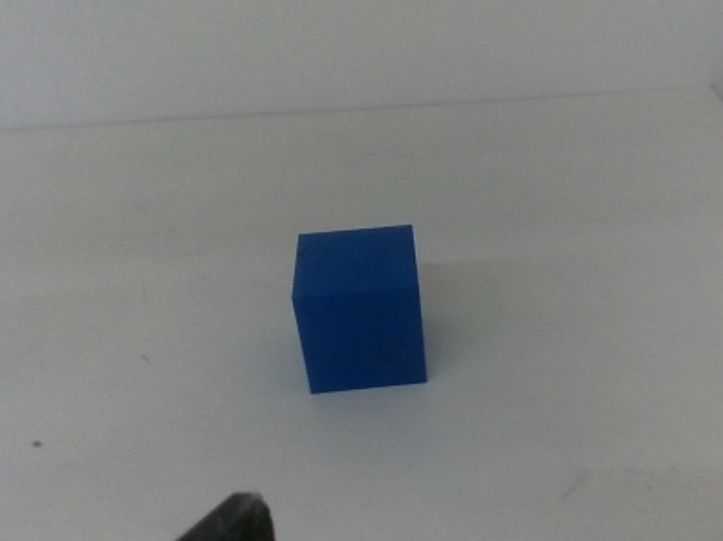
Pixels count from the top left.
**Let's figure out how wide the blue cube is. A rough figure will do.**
approximately 5 cm

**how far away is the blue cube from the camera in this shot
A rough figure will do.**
approximately 33 cm

